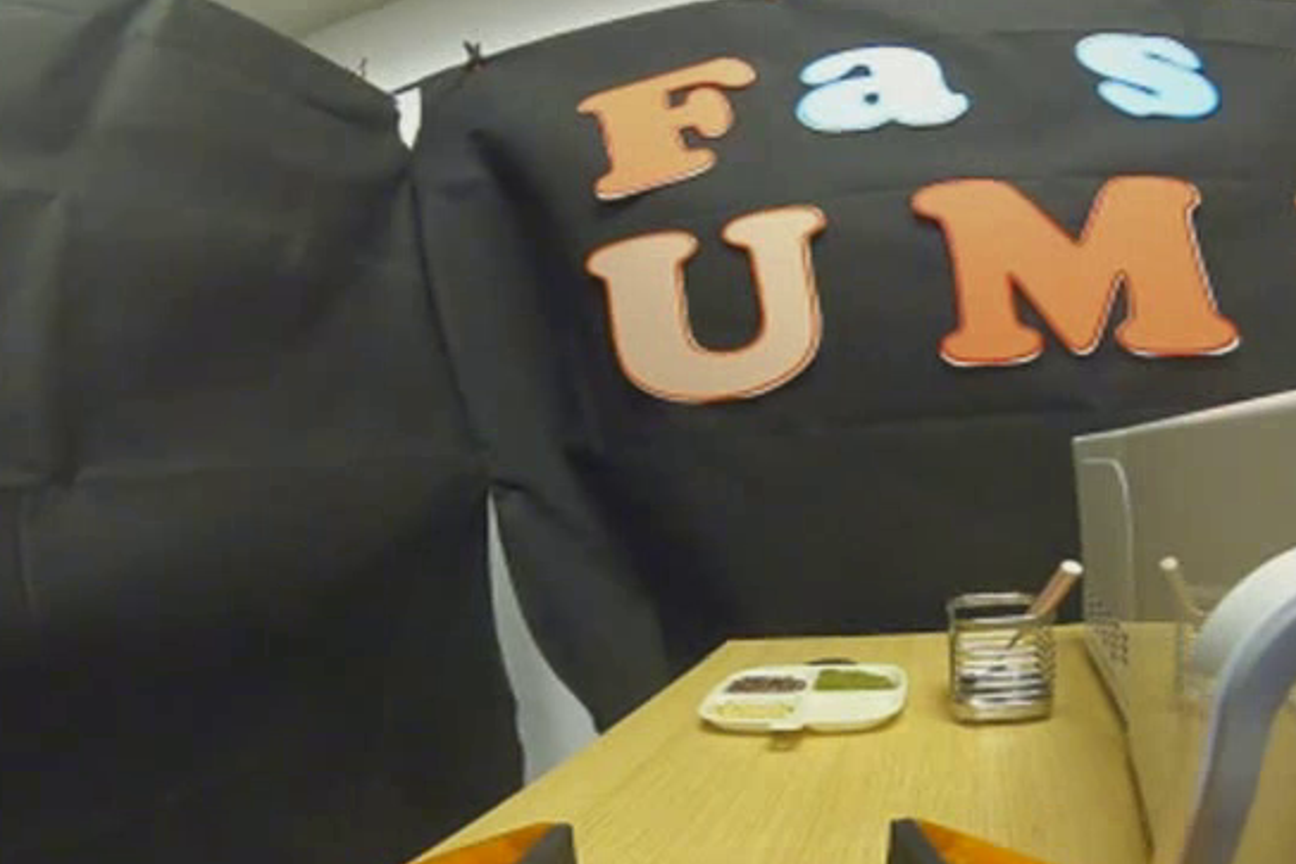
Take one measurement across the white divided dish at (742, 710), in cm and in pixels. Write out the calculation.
Physical size ~ 17.8 cm
Edge pixels: (706, 697), (906, 697)
Apparent size = 906 - 706 = 200 px
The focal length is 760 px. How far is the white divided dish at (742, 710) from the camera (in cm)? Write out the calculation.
Depth = focal length * physical size / apparent size = 760 * 17.8 / 200 = 67.6 cm
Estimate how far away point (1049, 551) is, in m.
0.958
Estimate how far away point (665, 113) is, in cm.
99.1
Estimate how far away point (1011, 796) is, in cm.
42.5
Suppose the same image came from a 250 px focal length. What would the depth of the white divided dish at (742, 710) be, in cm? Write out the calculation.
Depth = focal length * physical size / apparent size = 250 * 17.8 / 200 = 22.2 cm
